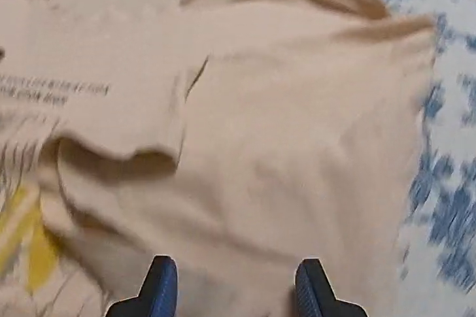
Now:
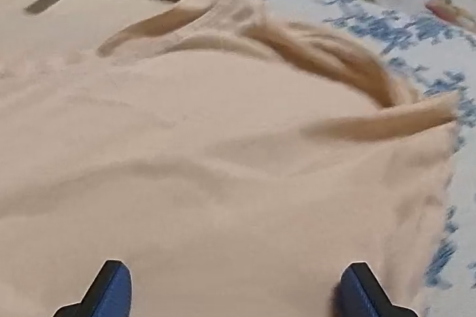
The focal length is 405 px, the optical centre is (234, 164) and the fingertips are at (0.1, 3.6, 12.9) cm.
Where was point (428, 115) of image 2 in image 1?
[413, 23]
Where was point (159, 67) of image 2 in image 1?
[228, 12]
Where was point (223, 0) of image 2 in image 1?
out of view
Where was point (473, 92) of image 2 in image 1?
[451, 25]
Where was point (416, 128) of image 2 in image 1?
[403, 32]
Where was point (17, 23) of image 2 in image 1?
out of view
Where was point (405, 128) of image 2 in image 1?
[396, 32]
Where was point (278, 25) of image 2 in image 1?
out of view
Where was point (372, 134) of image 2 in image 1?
[374, 37]
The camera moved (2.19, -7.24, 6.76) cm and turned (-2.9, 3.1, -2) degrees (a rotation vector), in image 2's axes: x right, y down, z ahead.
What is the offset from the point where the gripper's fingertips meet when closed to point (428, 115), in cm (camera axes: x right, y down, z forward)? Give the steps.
In image 1: (413, 23)
Lens distortion: too large to triangulate
Depth by eye ≈ 15.5 cm
Right of the camera ≈ 8.2 cm
Down from the camera ≈ -2.1 cm
Offset = (right, down, depth) - fingertips = (8.2, -2.1, 15.5) - (0.1, 3.6, 12.9) = (8.1, -5.7, 2.6) cm
Is that point where the fingertips would close? no
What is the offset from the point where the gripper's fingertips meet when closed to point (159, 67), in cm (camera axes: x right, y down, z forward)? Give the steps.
In image 1: (228, 12)
Lens distortion: too large to triangulate
Depth by eye ≈ 19.1 cm
Right of the camera = (x - centre x) * depth / focal length = (159 - 234) * 19.1 / 405 = -3.5 cm
Down from the camera = (y - centre y) * depth / focal length = (67 - 164) * 19.1 / 405 = -4.6 cm
Offset = (right, down, depth) - fingertips = (-3.5, -4.6, 19.1) - (0.1, 3.6, 12.9) = (-3.6, -8.2, 6.2) cm
Is that point where the fingertips would close? no
